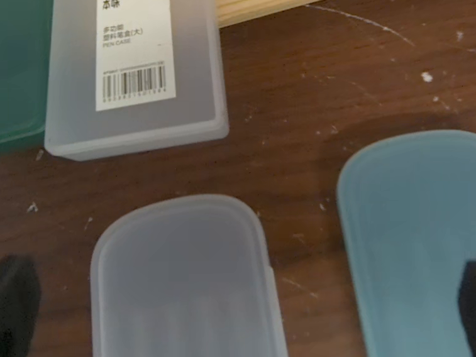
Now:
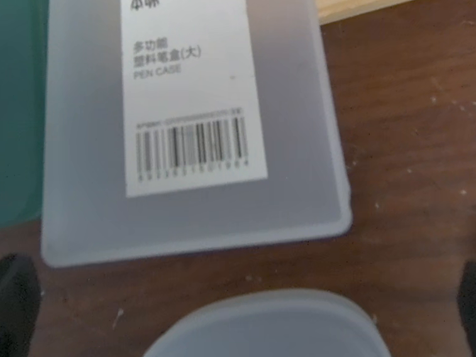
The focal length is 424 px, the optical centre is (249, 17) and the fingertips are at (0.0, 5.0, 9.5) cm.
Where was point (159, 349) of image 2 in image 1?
[110, 231]
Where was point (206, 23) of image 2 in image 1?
[146, 16]
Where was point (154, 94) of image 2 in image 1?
[114, 55]
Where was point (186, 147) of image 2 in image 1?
[131, 83]
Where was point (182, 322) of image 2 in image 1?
[126, 216]
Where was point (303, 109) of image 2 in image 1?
[199, 61]
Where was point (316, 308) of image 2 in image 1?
[214, 197]
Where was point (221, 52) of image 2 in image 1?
[154, 31]
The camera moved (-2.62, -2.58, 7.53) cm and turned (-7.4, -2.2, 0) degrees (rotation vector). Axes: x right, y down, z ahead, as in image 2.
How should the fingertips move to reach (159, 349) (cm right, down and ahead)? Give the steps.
Match in image 1: (110, 231)
Lens distortion: small
With the camera's turn undone = (110, 231) rotated by (7.4, 2.2, 0) degrees = (135, 164)
Disparity in y = 164 - 349 = -185 px
Pixels from centre = 164 - 17 = 147 px
Depth = (focal length * move down - pixels from centre * move ahead) / disparity = (424 * (-2.58) - 147 * 7.53) / (-185) = (-1093.92 - 1106.91) / (-185) = -2200.83 / (-185) = 11.9 cm
Right of the camera ≈ -2.5 cm
Down from the camera ≈ 8.7 cm
From the fingertips = (right, down, depth) - fingertips = (-2.5, 8.7, 11.9) - (0.0, 5.0, 9.5) = (-2.5, 3.7, 2.4) cm
Between the fingers? no
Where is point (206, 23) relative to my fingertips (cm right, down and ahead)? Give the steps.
Match in image 1: (146, 16)
Lens distortion: small
With the camera's turn undone = (146, 16) rotated by (7.4, 2.2, 0) degrees = (162, -39)
Disparity in y = -39 - 23 = -62 px
Pixels from centre = -39 - 17 = -56 px
Depth = (focal length * move down - pixels from centre * move ahead) / disparity = (424 * (-2.58) - (-56) * 7.53) / (-62) = (-1093.92 - (-421.68)) / (-62) = -672.24 / (-62) = 10.8 cm
Right of the camera = (x - centre x) * depth / focal length = (206 - 249) * 10.8 / 424 = -1.1 cm
Down from the camera = (y - centre y) * depth / focal length = (23 - 17) * 10.8 / 424 = 0.2 cm
From the fingertips = (right, down, depth) - fingertips = (-1.1, 0.2, 10.8) - (0.0, 5.0, 9.5) = (-1.1, -4.8, 1.3) cm
Between the fingers? no
